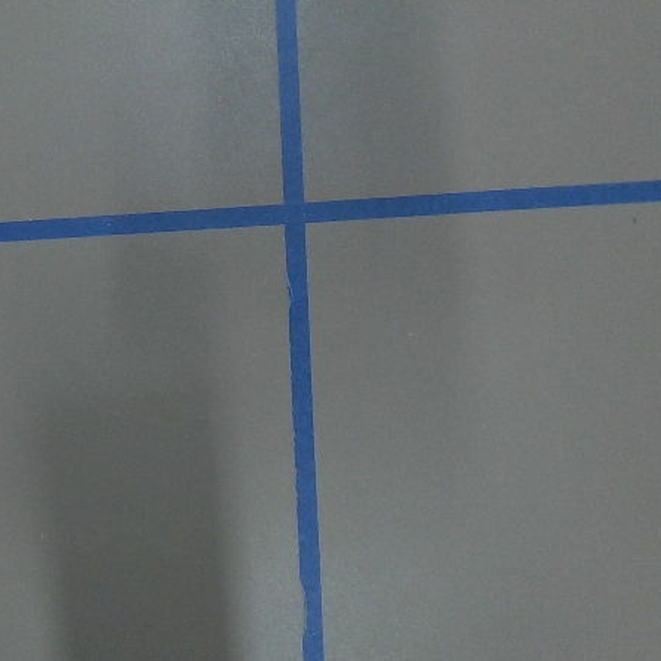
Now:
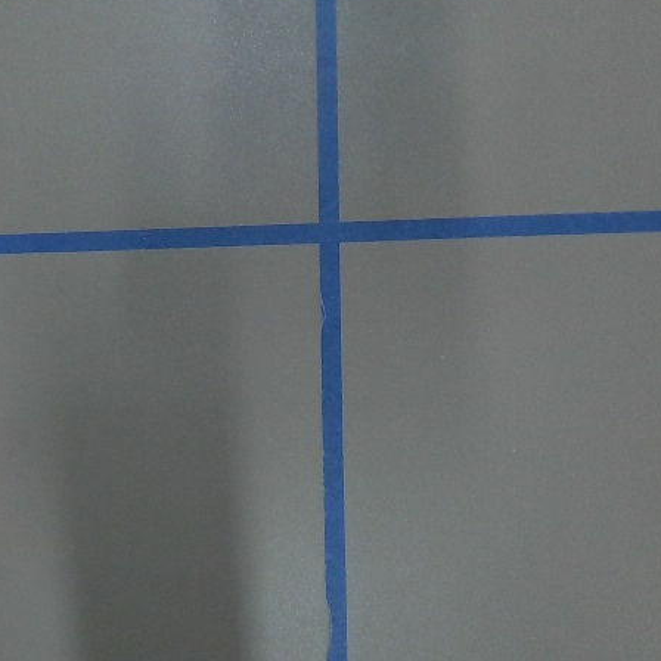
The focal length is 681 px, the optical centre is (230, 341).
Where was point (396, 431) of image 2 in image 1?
[366, 410]
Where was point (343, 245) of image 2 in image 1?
[308, 226]
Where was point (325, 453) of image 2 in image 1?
[296, 435]
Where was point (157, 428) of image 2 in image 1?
[127, 414]
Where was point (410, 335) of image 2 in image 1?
[378, 314]
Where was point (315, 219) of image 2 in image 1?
[279, 200]
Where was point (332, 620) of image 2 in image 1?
[308, 603]
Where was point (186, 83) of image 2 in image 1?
[148, 67]
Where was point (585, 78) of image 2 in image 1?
[544, 54]
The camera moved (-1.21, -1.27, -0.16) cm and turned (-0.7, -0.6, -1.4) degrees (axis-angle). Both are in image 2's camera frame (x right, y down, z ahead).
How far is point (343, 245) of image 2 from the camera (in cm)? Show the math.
Same point in image 1: (308, 226)
Lens distortion: small
With the camera's turn undone = (308, 226) rotated by (0.7, 0.6, 1.4) degrees = (318, 219)
Parallax in y = 219 - 245 = -26 px
Pixels from centre = 219 - 341 = -122 px
Depth = (focal length * move down - pixels from centre * move ahead) / parallax = (681 * (-1.27) - (-122) * (-0.16)) / (-26) = (-864.87 - 19.52) / (-26) = -884.39 / (-26) = 34.0 cm
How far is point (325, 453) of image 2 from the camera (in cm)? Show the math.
Same point in image 1: (296, 435)
Lens distortion: small
With the camera's turn undone = (296, 435) rotated by (0.7, 0.6, 1.4) degrees = (301, 428)
Parallax in y = 428 - 453 = -25 px
Pixels from centre = 428 - 341 = 87 px
Depth = (focal length * move down - pixels from centre * move ahead) / parallax = (681 * (-1.27) - 87 * (-0.16)) / (-25) = (-864.87 - (-13.92)) / (-25) = -850.95 / (-25) = 34.0 cm
